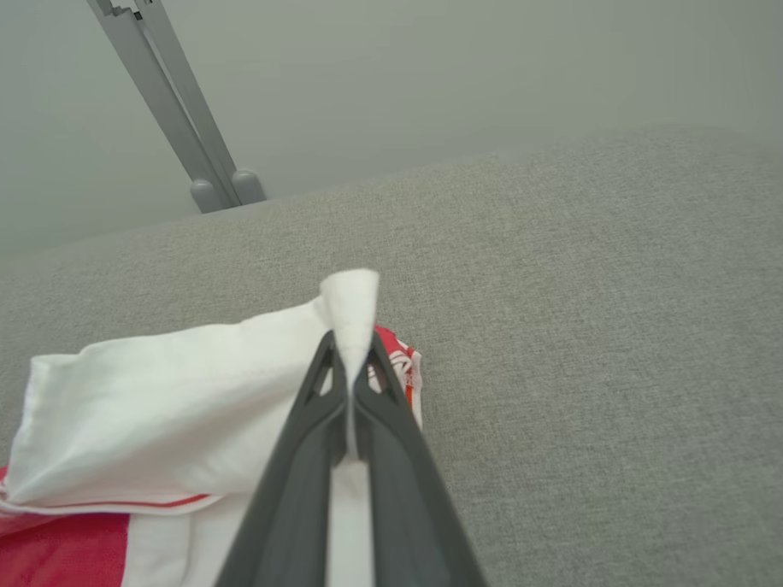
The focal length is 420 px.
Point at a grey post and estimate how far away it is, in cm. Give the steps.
Location: (173, 103)
Edges: (151, 113), (200, 87)
Size in pixels = √((200 - 151)² + (113 - 87)²) = 55 px
True size ≈ 7.7 cm
Depth = focal length × true size / size in pixels = 420 × 7.7 / 55 = 58.8 cm
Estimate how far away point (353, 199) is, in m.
0.333
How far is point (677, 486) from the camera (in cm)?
16.8
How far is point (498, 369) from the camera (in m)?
0.213
